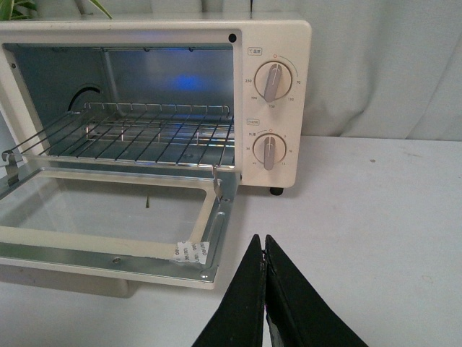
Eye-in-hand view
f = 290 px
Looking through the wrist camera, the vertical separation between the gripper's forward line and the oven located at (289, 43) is 4.5 cm up.
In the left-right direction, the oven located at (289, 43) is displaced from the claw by 4.3 cm to the right.
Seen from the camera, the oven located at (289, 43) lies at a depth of 25.6 cm.
